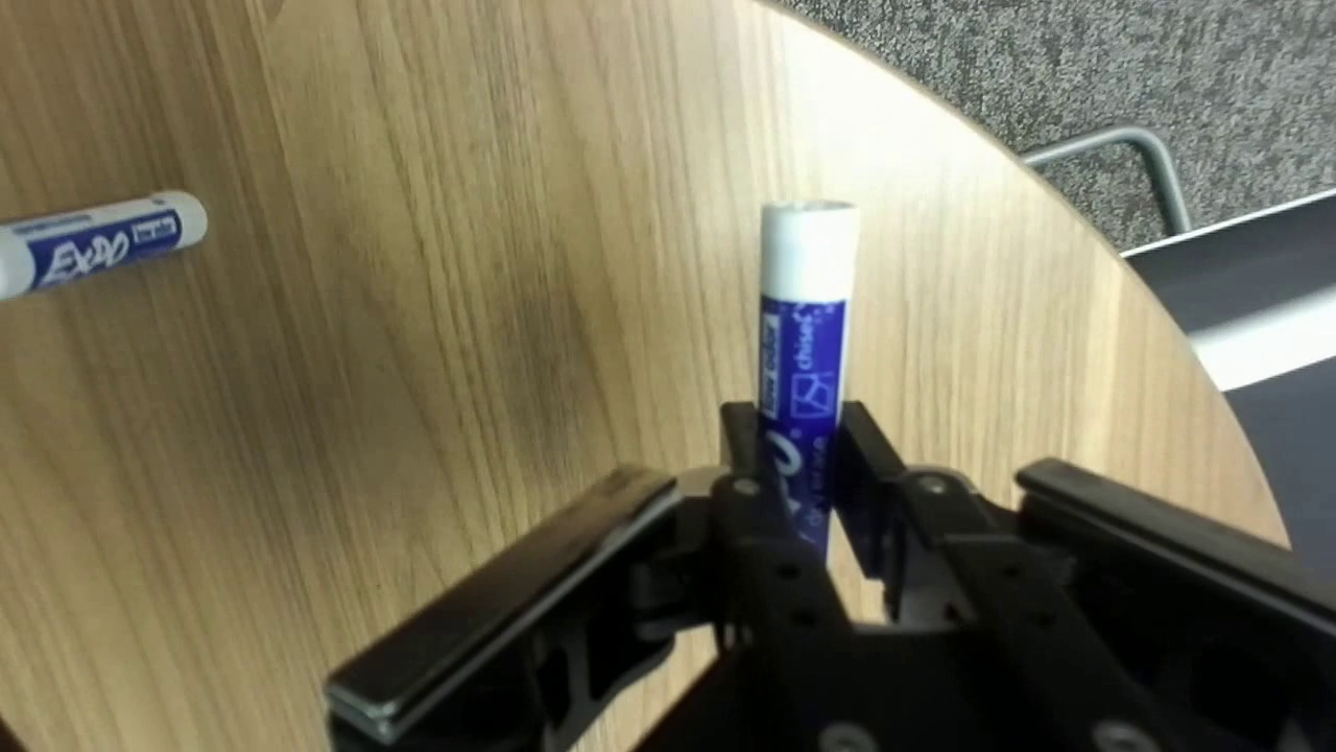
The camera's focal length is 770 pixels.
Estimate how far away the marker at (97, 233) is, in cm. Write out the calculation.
Physical span ~ 1.6 cm
Opposite edges: (92, 208), (106, 268)
Span in the image = sqrt((106 - 92)**2 + (268 - 208)**2) = 62 px
Depth = focal length * physical span / span in the image = 770 * 1.6 / 62 = 19.9 cm
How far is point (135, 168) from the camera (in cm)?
24.8
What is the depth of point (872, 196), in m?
0.263
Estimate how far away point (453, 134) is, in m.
0.250
